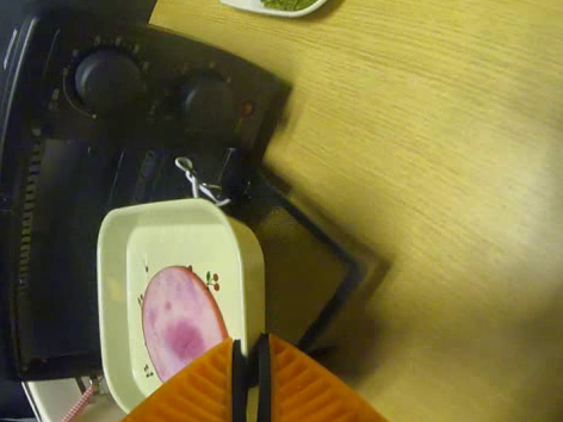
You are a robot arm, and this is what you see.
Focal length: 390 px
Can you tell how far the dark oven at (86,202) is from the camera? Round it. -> approx. 23 centimetres
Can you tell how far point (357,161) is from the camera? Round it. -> approx. 24 centimetres
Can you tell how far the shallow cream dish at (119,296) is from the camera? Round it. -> approx. 22 centimetres
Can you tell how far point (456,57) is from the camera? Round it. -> approx. 19 centimetres
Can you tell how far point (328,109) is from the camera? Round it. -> approx. 25 centimetres
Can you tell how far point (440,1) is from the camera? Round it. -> approx. 19 centimetres
